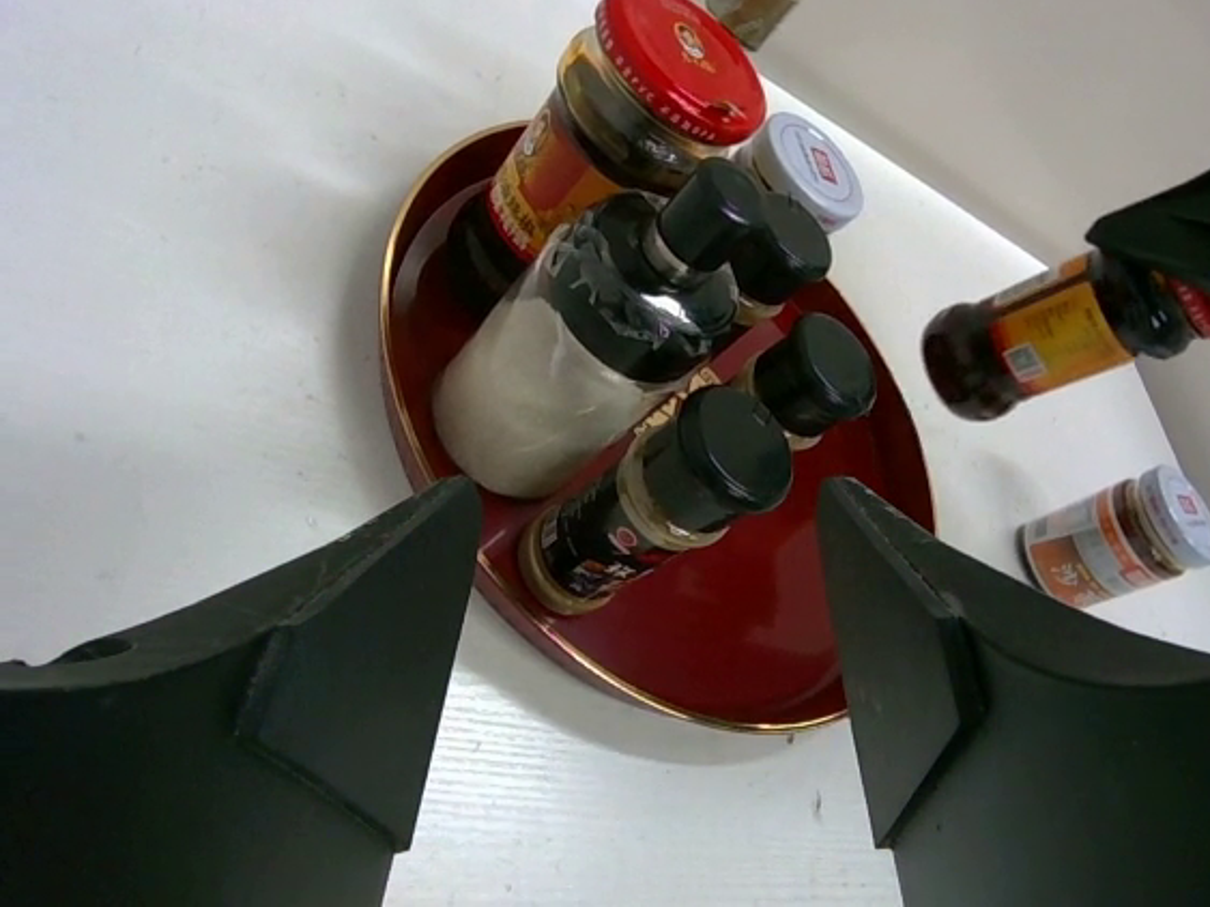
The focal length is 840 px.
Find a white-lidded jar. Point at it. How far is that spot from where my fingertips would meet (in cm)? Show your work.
Where the fingertips would meet: pixel (644, 496), depth: about 14.9 cm
White-lidded jar: pixel (1133, 536), depth: about 47.2 cm
Forward = object depth - fingertip depth = 47.2 - 14.9 = 32.3 cm
Right of the fingertips: about 26.7 cm
Down from the fingertips: about 5.9 cm
Total distance = sqrt(forward^2 + right^2 + down^2) = sqrt(32.3^2 + 26.7^2 + 5.9^2) = 42.3 cm
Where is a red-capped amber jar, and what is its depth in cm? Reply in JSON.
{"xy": [656, 91], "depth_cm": 25.4}
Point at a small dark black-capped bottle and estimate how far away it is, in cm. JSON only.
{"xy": [710, 467], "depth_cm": 22.8}
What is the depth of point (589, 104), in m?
0.27
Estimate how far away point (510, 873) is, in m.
0.25
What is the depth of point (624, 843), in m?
0.28
